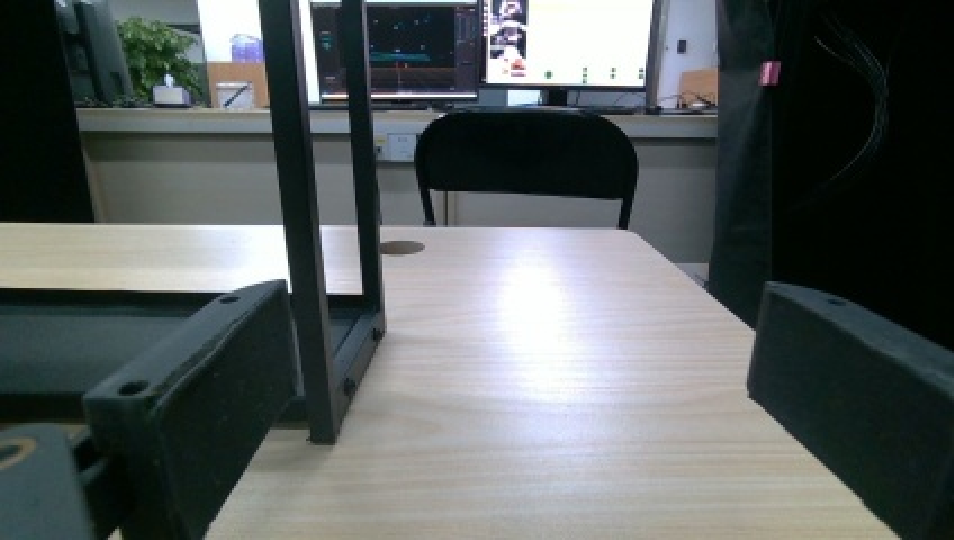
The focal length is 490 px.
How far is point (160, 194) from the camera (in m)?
1.59
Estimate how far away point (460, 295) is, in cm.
35.8
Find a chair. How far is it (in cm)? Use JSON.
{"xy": [529, 151], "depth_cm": 94.0}
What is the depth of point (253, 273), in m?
0.40
